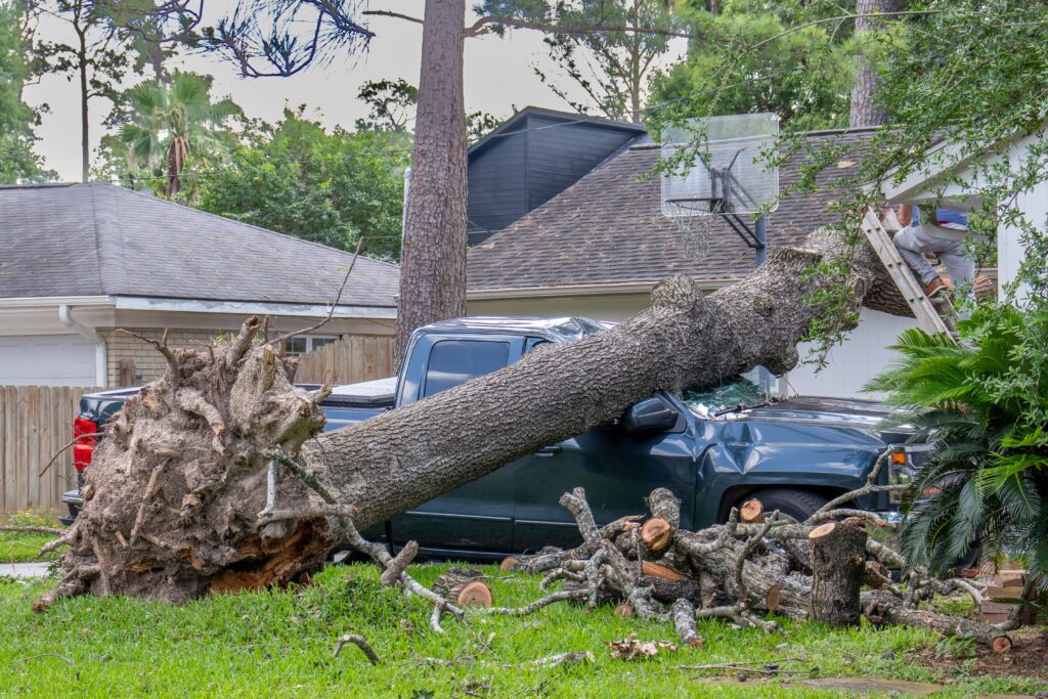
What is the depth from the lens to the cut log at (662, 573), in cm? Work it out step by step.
Edges: (642, 567), (688, 577)
Physical size across the view ≈ 29.4 cm
Apparent size = √((688 - 642)² + (577 - 567)²) = 47 px
Focal length ≈ 2300 px
Distance from the camera = focal length · physical size / apparent size = 2300 · 29.4 / 47 = 1438.7 cm
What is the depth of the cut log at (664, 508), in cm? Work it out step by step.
Edges: (672, 491), (672, 528)
Physical size across the view ≈ 23.5 cm
Apparent size = 528 - 491 = 37 px
Distance from the camera = focal length · physical size / apparent size = 2300 · 23.5 / 37 = 1460.8 cm
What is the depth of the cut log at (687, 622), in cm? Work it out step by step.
Edges: (679, 598), (694, 646)
Physical size across the view ≈ 28.5 cm
Apparent size = √((694 - 679)² + (646 - 598)²) = 50 px
Distance from the camera = focal length · physical size / apparent size = 2300 · 28.5 / 50 = 1311.0 cm
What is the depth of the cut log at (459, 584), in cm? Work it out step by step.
Edges: (431, 588), (492, 591)
Physical size across the view ≈ 39.4 cm
Apparent size = √((492 - 431)² + (591 - 588)²) = 61 px
Distance from the camera = focal length · physical size / apparent size = 2300 · 39.4 / 61 = 1485.6 cm
